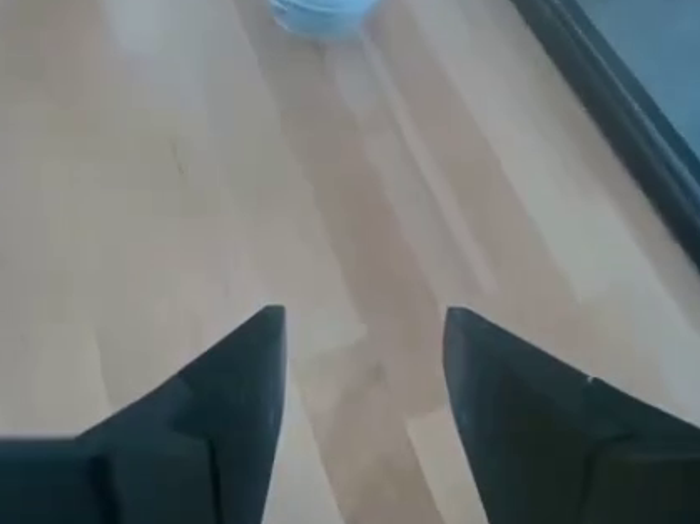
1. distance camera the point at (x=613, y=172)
41.1 cm.
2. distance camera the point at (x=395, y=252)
33.6 cm.
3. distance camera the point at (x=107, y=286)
28.5 cm.
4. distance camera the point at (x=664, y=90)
197.4 cm.
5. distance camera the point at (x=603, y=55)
44.5 cm.
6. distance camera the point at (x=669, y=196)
39.9 cm.
